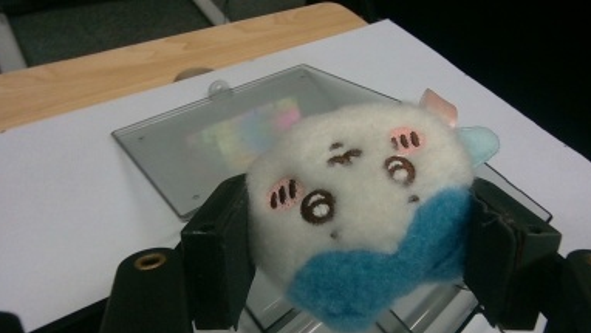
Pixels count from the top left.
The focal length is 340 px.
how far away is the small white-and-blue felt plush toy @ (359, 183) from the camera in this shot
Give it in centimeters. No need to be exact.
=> about 7cm
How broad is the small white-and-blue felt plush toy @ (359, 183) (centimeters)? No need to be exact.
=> about 4cm
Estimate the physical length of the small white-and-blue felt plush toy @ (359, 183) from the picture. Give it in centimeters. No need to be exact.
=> about 8cm
